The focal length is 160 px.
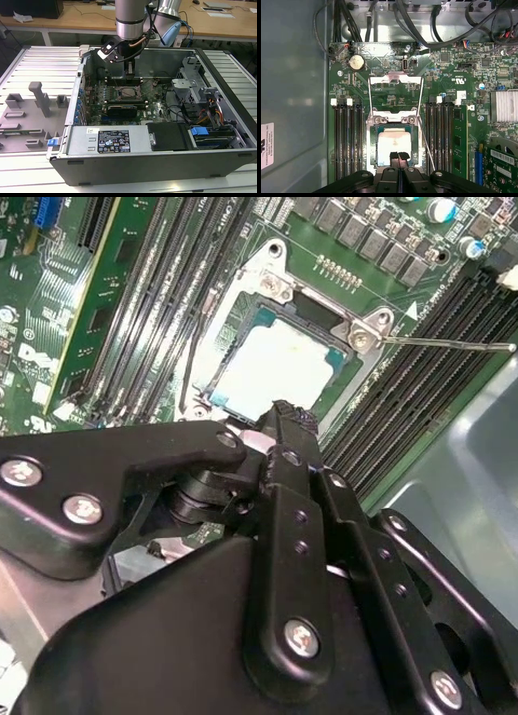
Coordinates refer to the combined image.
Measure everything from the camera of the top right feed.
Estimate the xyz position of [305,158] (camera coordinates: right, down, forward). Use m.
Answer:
(-0.085, 0.062, 0.162)

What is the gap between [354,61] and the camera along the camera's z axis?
215 mm

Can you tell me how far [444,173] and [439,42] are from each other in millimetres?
178

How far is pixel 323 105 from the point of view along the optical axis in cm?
21.1

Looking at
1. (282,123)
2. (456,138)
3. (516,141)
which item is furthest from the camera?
(456,138)

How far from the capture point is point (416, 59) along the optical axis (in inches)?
8.67

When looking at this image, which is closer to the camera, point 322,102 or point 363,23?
point 322,102

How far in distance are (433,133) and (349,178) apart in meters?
0.145

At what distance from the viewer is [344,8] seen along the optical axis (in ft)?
0.747

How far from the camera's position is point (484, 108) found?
0.221 m

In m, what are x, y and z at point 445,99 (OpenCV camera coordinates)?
(0.072, 0.001, 0.202)

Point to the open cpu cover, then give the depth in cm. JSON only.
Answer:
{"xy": [395, 77], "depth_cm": 17.4}

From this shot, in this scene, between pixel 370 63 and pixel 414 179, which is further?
pixel 370 63

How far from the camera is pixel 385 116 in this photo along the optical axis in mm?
214

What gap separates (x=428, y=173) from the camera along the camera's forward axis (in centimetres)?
21.5

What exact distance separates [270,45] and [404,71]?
0.152 meters

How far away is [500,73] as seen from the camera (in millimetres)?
223

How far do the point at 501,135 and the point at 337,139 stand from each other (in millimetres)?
225
